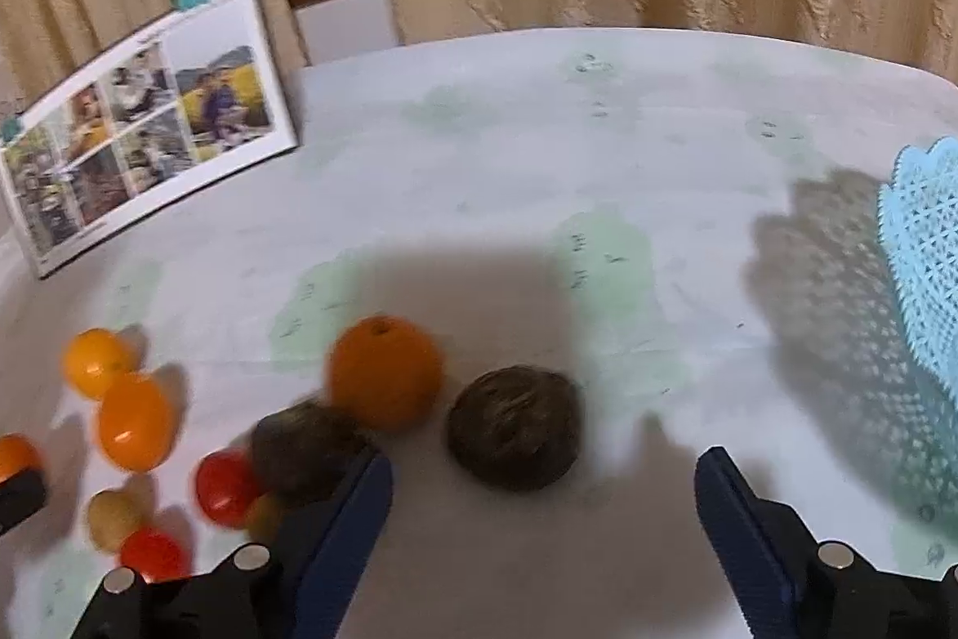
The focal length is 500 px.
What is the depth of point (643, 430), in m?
0.153
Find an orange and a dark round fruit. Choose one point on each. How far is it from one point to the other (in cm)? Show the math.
Orange: pixel (383, 373), depth ≈ 14.4 cm
Dark round fruit: pixel (514, 426), depth ≈ 13.7 cm
Gap across the image ≈ 4.2 cm
Depth gap = 14.4 - 13.7 = 0.7 cm
Total distance = sqrt(gap across the image^2 + depth gap^2) = sqrt(4.2^2 + 0.7^2) = 4.3 cm
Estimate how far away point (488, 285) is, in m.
0.202
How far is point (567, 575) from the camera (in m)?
0.126
